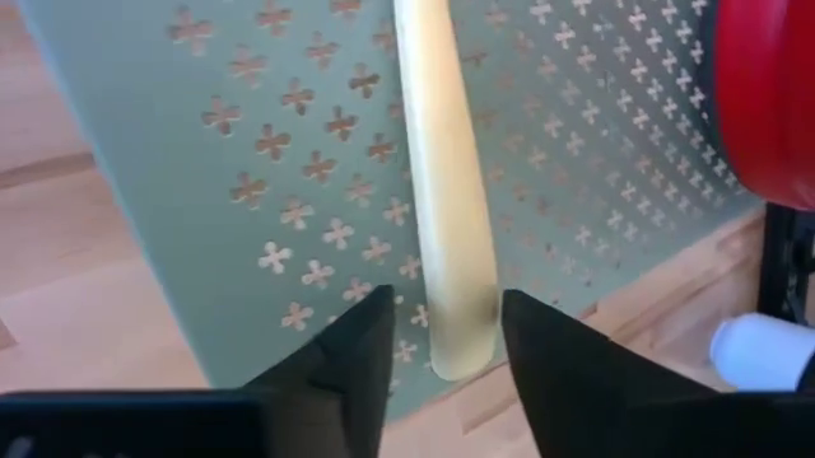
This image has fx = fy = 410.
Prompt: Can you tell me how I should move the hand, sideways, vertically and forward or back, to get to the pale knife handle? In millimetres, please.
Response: 3 left, 32 up, 4 back

